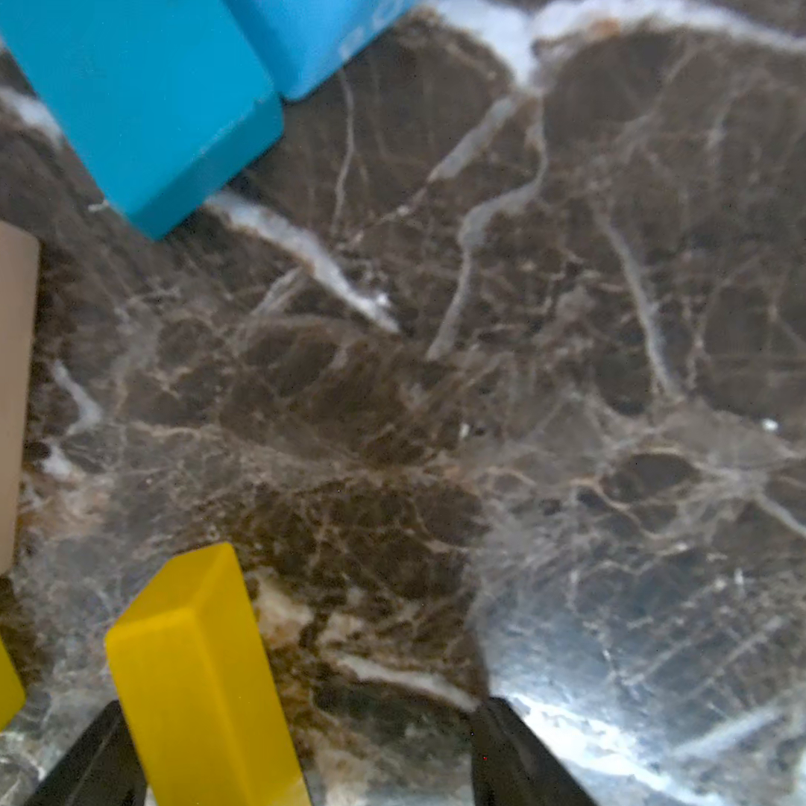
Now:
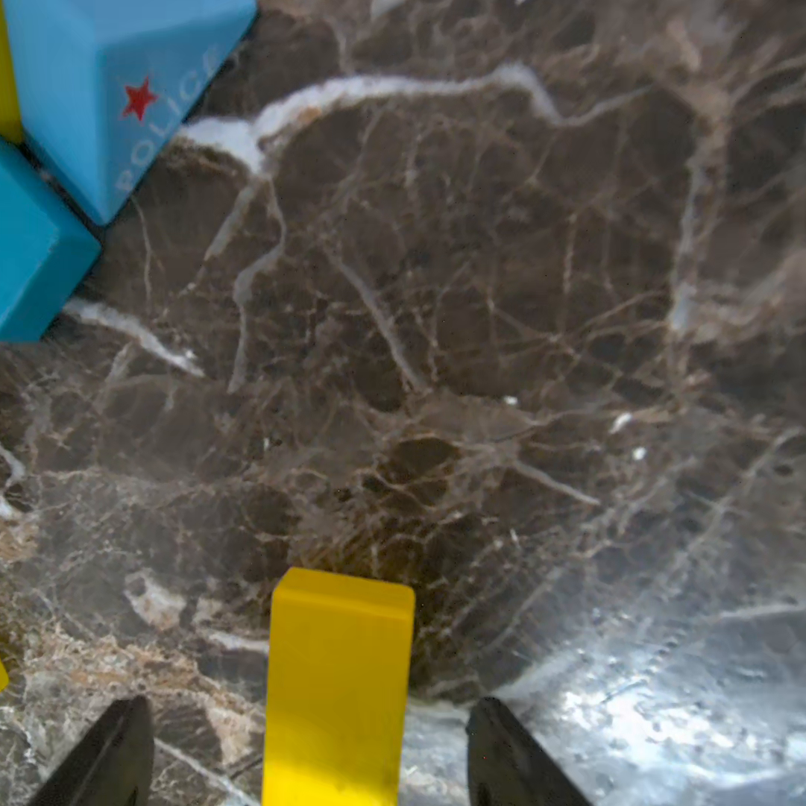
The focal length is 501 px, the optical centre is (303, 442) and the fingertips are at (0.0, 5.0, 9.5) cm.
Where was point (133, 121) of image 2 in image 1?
out of view
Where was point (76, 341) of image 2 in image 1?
[217, 251]
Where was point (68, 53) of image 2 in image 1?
out of view
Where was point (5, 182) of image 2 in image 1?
[216, 10]
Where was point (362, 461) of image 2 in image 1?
[583, 469]
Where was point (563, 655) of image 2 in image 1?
[761, 712]
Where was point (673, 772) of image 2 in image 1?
out of view
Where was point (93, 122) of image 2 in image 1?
out of view
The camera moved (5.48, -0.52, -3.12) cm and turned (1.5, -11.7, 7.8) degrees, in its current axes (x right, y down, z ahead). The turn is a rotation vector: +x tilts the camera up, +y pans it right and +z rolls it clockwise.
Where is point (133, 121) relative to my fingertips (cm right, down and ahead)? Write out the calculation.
In image 1: out of view, so can't triangulate
Depth: about 9.9 cm
Right of the camera: about -3.4 cm
Down from the camera: about -6.0 cm
From the fingertips = (right, down, depth) - fingertips = (-3.4, -6.0, 9.9) - (0.0, 5.0, 9.5) = (-3.4, -11.0, 0.4) cm
Between the fingers? no
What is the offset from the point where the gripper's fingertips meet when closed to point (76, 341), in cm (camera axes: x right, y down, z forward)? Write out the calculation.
In image 1: (217, 251)
Lens distortion: small
With the camera's turn undone = (217, 251) rotated by (-1.5, 11.7, -7.8) degrees = (297, 275)
Disparity in x = 297 - 76 = 221 px
Pixels from centre = 297 - 303 = -6 px
Depth = (focal length * move right - pixels from centre * move ahead) / disparity = (501 * 5.48 - (-6) * (-3.12)) / 221 = (2745.48 - 18.72) / 221 = 2726.76 / 221 = 12.3 cm
Right of the camera = (x - centre x) * depth / focal length = (76 - 303) * 12.3 / 501 = -5.6 cm
Down from the camera = (y - centre y) * depth / focal length = (341 - 442) * 12.3 / 501 = -2.5 cm
From the fingertips = (right, down, depth) - fingertips = (-5.6, -2.5, 12.3) - (0.0, 5.0, 9.5) = (-5.6, -7.5, 2.8) cm
Between the fingers? no
